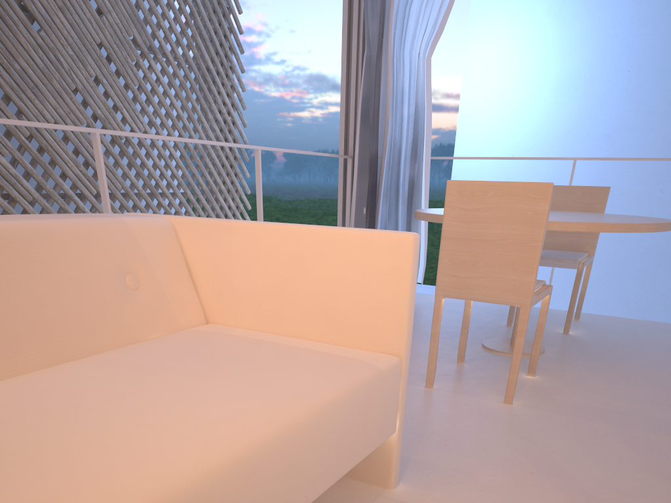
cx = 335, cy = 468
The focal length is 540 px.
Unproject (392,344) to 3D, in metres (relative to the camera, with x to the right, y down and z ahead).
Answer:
(0.07, -0.16, 0.70)

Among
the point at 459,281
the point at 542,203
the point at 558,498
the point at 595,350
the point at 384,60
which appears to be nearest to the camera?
the point at 558,498

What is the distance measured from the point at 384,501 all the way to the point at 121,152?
332 cm

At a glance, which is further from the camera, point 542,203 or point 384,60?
point 384,60

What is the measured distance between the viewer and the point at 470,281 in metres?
1.06

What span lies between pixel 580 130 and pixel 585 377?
7.08m

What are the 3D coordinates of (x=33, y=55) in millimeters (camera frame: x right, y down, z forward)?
(-1406, -1921, 2512)

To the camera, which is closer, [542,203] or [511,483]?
[511,483]

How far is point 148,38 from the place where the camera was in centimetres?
309

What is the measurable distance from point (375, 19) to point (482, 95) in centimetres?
653

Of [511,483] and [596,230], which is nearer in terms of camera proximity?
[511,483]

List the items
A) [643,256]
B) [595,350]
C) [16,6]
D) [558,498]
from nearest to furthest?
[558,498], [595,350], [16,6], [643,256]

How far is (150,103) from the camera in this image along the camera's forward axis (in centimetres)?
322

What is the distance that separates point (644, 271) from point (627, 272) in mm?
193

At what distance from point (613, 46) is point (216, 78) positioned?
5.21 m

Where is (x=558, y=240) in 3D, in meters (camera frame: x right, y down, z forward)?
(0.73, -0.75, 1.77)

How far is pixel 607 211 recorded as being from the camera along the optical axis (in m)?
6.84

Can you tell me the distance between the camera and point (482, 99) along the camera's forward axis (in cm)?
703

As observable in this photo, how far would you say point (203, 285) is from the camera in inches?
32.1

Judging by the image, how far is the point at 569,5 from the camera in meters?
6.24

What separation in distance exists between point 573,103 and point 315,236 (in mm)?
7782

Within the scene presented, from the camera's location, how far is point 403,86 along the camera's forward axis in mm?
1857

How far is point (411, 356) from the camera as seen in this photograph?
141 centimetres
